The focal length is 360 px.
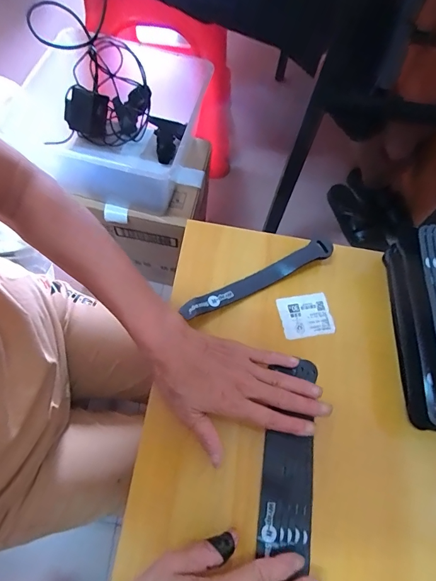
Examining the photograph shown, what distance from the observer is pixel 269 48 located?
1.20m

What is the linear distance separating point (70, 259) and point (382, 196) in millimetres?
997

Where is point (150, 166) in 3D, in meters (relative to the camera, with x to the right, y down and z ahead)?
(-0.136, -0.252, 0.740)

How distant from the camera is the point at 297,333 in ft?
1.33

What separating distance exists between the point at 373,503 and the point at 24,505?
359mm

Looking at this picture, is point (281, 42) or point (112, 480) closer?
point (112, 480)

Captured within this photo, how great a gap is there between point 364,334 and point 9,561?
0.86m

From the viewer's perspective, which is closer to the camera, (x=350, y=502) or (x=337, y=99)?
(x=350, y=502)

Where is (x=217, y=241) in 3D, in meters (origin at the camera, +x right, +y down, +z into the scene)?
(-0.001, -0.059, 0.442)

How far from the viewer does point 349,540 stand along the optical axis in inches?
13.62

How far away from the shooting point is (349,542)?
1.134ft

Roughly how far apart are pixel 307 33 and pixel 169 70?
28.6cm

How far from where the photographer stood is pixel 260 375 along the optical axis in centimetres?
34.8

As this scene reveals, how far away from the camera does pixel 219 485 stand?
344 millimetres

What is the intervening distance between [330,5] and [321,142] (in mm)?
476

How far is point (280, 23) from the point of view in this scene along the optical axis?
76.2 cm

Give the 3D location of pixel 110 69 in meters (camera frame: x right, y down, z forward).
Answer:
(-0.211, -0.434, 0.715)

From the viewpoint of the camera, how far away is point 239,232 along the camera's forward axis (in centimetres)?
44.6

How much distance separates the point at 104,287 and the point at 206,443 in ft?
0.54

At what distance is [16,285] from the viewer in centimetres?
41.6

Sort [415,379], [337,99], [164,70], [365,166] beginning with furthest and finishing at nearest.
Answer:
[365,166] > [337,99] > [164,70] > [415,379]

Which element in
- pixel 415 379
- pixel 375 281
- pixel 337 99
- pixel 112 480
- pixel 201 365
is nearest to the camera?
pixel 201 365

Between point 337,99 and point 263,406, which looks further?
point 337,99
